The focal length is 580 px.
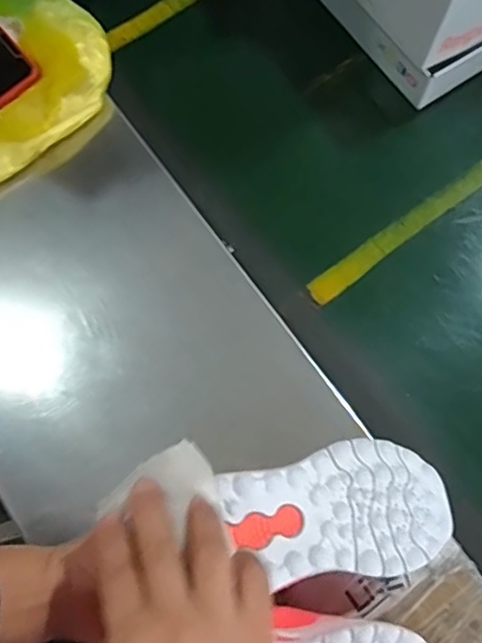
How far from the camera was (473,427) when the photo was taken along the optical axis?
0.486 meters

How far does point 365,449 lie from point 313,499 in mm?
56

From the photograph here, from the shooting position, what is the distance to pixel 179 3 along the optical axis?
63.6cm

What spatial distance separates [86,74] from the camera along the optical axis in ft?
1.847

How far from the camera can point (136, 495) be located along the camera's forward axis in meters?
0.316

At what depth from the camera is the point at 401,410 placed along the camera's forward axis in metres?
0.500

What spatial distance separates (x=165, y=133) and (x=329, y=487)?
51.5cm

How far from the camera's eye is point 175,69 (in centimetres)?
67.9

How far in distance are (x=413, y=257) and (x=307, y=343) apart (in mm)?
130

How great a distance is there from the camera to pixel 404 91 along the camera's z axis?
22.52 inches

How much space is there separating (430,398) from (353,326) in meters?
0.093

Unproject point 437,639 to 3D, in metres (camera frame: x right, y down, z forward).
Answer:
(0.149, 0.235, 0.415)

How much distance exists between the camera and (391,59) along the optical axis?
0.568 m

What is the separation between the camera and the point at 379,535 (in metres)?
0.378

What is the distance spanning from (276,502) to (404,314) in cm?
23.4

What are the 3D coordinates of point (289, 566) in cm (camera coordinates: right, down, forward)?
(3.3, 15.0, 35.4)

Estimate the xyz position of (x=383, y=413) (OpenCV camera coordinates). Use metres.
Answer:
(0.131, 0.082, 0.503)

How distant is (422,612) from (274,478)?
169mm
